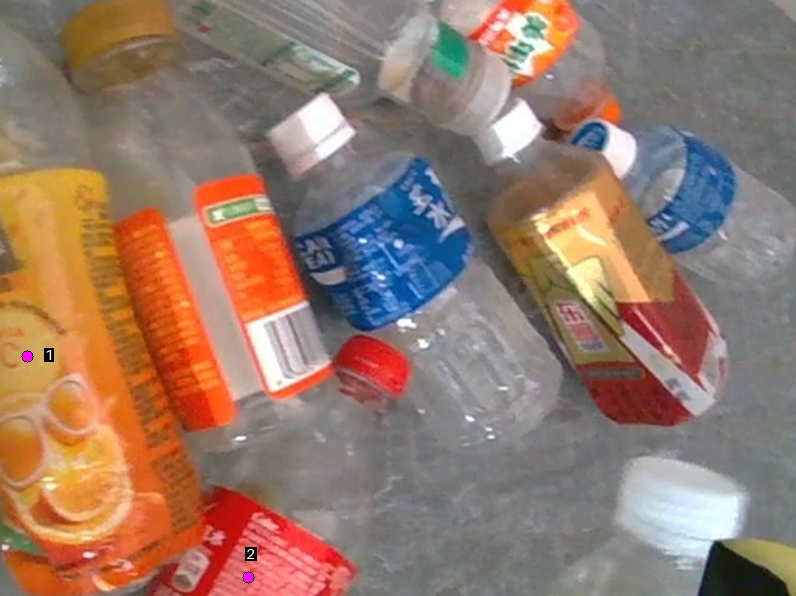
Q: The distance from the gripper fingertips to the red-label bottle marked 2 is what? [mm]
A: about 163 mm
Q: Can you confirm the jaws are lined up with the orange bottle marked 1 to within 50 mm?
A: no
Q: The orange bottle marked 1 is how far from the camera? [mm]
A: about 214 mm
